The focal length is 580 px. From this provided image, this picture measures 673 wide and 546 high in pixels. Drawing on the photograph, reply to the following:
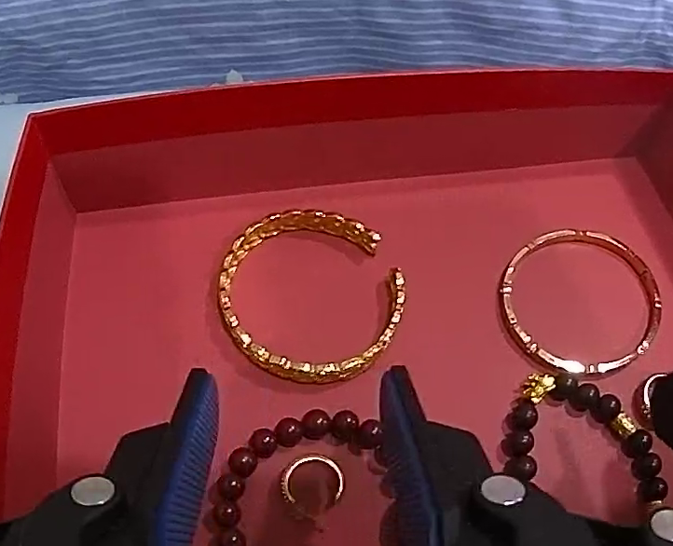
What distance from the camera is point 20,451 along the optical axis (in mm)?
125

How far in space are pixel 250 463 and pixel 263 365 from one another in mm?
29

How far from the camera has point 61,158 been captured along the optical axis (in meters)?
0.166

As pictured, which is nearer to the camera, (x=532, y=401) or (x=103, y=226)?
(x=532, y=401)

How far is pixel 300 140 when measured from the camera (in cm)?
18.0

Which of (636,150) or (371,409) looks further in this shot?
(636,150)

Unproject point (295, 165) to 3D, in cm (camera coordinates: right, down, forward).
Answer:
(-1.4, -3.6, 18.9)

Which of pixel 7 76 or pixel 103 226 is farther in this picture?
pixel 7 76

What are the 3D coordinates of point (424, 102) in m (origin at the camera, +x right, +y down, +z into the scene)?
(0.029, -0.054, 0.176)

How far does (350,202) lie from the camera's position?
0.646 feet

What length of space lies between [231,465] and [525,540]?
9.6cm

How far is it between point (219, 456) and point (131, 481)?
7.1 cm

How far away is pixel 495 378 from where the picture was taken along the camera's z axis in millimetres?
167

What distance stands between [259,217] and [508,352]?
93 millimetres

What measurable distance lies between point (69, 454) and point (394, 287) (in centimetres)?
11.0

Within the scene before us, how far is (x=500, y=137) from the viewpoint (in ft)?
0.638

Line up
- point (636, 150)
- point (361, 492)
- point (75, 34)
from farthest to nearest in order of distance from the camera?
point (75, 34) → point (636, 150) → point (361, 492)

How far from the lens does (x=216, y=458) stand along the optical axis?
0.150 metres

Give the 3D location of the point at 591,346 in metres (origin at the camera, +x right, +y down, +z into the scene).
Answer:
(0.083, 0.025, 0.173)

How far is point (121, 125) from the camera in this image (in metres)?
0.161

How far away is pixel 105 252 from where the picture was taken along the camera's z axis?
0.182 m

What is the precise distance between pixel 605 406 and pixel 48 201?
0.602 ft

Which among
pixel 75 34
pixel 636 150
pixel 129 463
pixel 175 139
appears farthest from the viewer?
pixel 75 34
